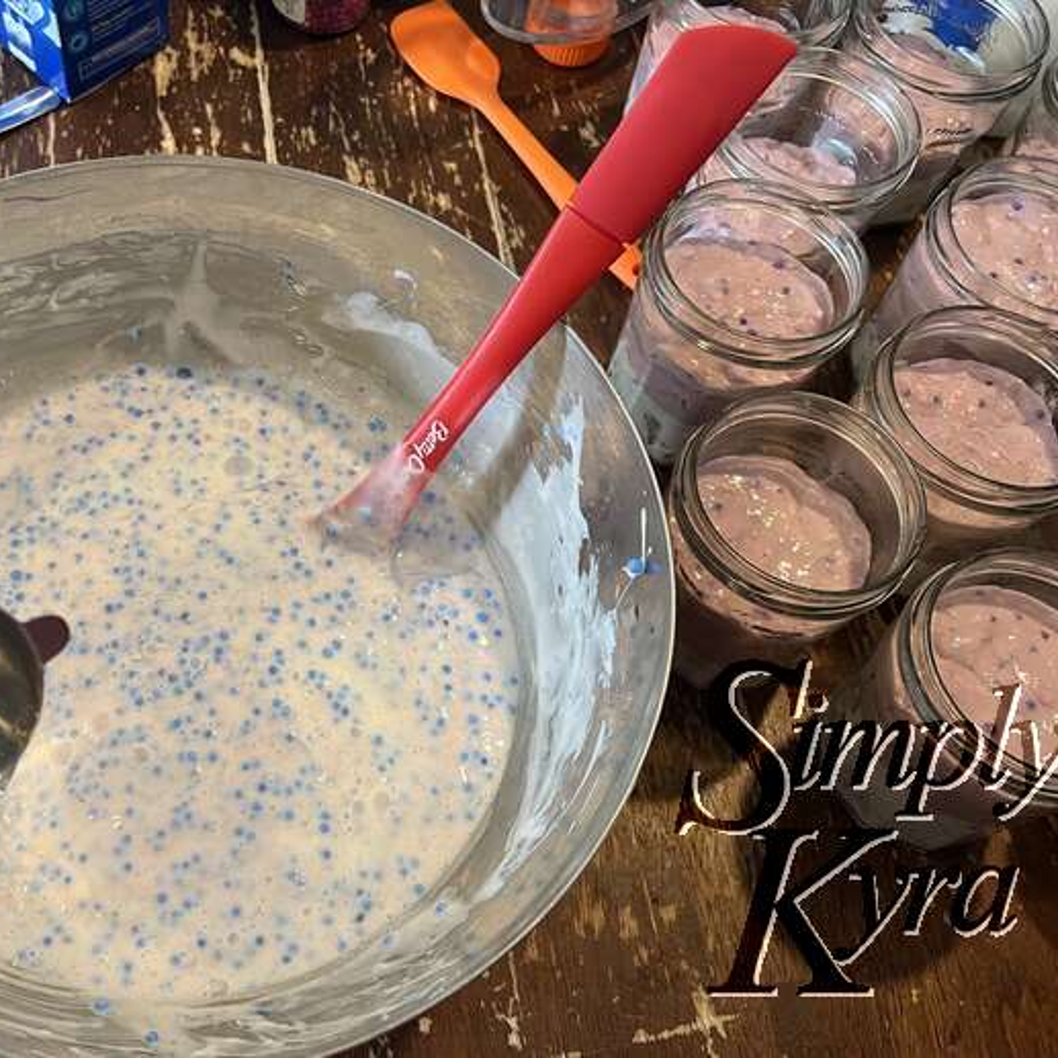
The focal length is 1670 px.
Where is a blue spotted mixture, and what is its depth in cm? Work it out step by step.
Position in the image: (209, 686)
Endpoints: (160, 367), (252, 987)
Span in pixels = √((252 − 160)² + (987 − 367)²) = 627 px
Real span ≈ 20.5 cm
Distance from the camera = focal length × real span / span in pixels = 1670 × 20.5 / 627 = 54.6 cm
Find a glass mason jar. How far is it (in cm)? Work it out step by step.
Position in the image: (805, 518)
Endpoints: (682, 676), (864, 418)
Span in pixels = √((864 − 682)² + (676 − 418)²) = 316 px
Real span ≈ 10.3 cm
Distance from the camera = focal length × real span / span in pixels = 1670 × 10.3 / 316 = 54.4 cm
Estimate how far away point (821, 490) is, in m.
0.56
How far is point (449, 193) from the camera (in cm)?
65.3
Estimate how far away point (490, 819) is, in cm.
52.6
